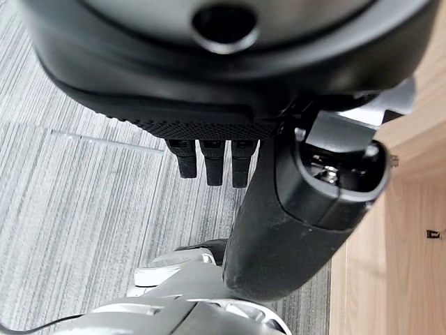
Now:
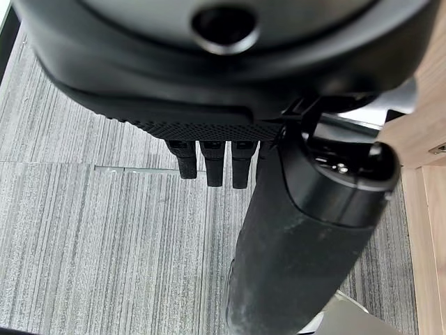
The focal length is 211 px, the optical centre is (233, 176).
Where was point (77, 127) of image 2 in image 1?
[41, 91]
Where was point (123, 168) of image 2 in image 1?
[80, 136]
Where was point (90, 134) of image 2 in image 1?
[53, 99]
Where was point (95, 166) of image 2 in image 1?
[53, 130]
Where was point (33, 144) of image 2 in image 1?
out of view
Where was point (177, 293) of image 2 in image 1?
[116, 259]
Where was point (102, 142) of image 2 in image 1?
[63, 109]
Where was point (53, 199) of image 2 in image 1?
[5, 157]
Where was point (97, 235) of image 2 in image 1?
[44, 197]
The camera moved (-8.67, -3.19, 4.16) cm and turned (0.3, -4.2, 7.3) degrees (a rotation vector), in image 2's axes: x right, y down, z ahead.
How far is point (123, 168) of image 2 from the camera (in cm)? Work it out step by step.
Match in image 1: (80, 136)
Lens distortion: small
With the camera's turn undone = (80, 136) rotated by (-0.3, 4.2, -7.3) degrees = (99, 157)
Parallax in x = 99 - 123 = -24 px
Pixels from centre = 99 - 233 = -134 px
Depth = (focal length · move right - pixels from centre · move ahead) / parallax = (211 · (-8.67) - (-134) · 4.16) / (-24) = (-1829.37 - (-557.44)) / (-24) = -1271.93 / (-24) = 53.0 cm
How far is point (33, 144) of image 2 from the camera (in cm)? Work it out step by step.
Match in image 1: out of view, so can't triangulate
Depth by eye ≈ 53.8 cm
